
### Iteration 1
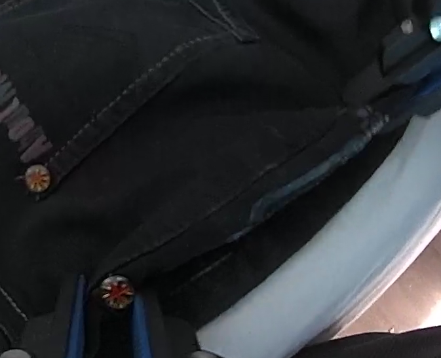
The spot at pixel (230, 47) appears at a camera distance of 6 inches.
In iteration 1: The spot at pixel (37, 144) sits 5 inches from the camera.

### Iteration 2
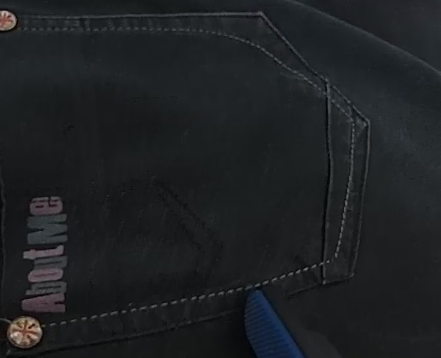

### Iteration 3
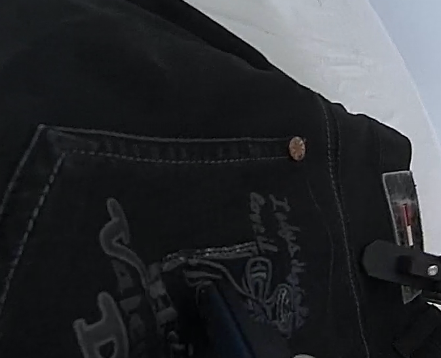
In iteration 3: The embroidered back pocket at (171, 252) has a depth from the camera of 4 inches.
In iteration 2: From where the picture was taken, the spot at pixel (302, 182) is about 6 inches away.
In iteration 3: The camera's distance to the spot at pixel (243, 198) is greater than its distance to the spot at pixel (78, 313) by 2 inches.
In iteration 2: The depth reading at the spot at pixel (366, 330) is 5 inches.
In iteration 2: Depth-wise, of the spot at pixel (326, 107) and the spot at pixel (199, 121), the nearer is the spot at pixel (199, 121).
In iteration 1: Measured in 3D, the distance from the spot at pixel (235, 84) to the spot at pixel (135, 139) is 2 inches.
